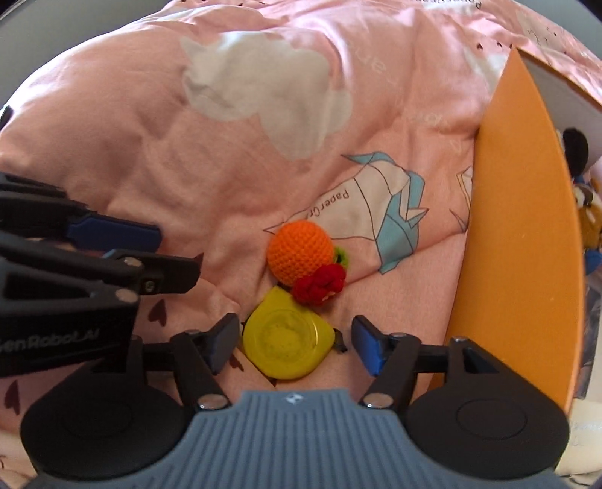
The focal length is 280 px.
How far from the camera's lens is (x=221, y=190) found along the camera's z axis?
130mm

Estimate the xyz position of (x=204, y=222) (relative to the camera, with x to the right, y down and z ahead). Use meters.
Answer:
(-0.043, -0.015, 0.129)

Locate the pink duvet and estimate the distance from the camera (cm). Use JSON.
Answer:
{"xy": [151, 169], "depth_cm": 11.4}

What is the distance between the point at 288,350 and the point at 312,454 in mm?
95

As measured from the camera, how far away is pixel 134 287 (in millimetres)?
77

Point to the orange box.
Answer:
(523, 226)

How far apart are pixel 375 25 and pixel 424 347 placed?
25.0cm

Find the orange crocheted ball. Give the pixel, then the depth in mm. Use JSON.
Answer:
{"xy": [301, 252], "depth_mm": 132}

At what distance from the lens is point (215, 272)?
0.136 m

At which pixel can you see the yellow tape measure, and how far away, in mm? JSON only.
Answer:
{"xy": [288, 346], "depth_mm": 134}

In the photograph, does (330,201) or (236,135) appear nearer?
(236,135)

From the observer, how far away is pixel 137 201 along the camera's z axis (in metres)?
0.113

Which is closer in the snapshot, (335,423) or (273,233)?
(335,423)

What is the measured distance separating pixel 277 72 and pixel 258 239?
9.9 centimetres

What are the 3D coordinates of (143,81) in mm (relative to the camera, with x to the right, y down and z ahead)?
(-79, -89, 110)

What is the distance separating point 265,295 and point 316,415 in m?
0.095

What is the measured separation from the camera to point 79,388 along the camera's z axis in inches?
1.94

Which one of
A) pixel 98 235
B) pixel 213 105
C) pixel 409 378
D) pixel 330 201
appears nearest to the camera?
pixel 409 378

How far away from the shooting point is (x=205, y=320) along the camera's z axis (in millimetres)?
132

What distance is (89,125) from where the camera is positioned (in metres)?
0.094

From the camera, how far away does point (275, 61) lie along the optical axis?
14.3 centimetres
